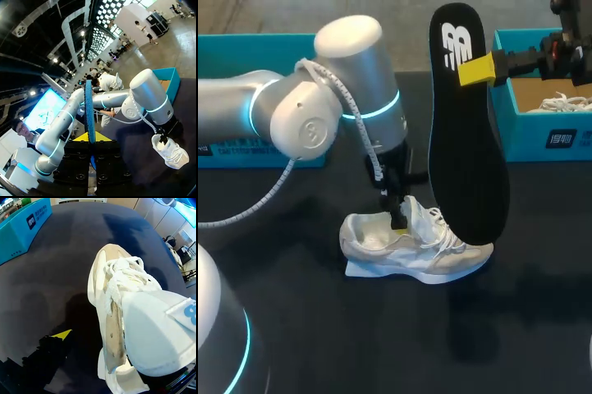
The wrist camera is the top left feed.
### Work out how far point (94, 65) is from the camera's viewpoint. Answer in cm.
749cm

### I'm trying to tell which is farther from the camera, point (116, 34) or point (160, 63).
point (116, 34)

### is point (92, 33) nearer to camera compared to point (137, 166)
no

